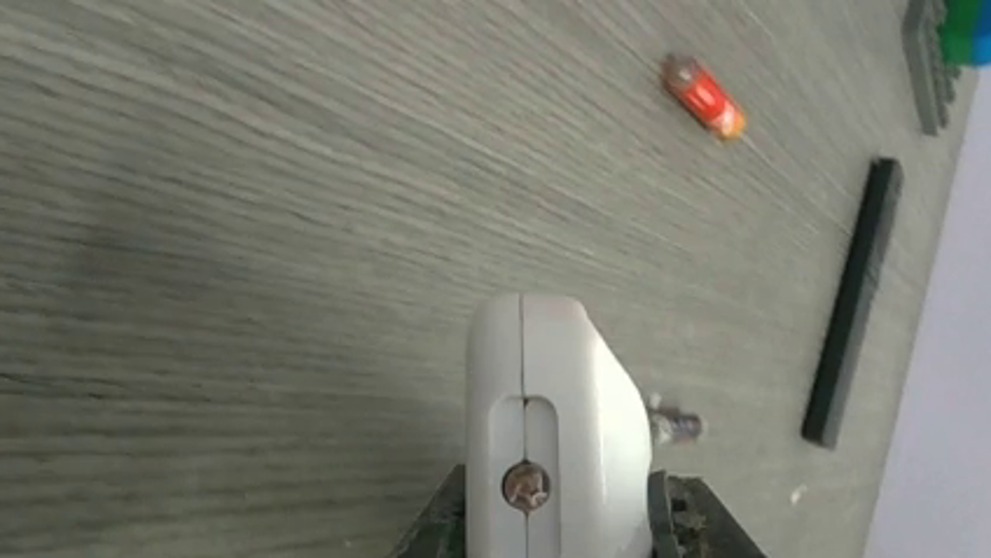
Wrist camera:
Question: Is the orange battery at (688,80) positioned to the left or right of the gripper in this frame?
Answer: The answer is right.

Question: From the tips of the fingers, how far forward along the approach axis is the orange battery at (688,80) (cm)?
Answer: Roughly 15.2 centimetres ahead of the tips.

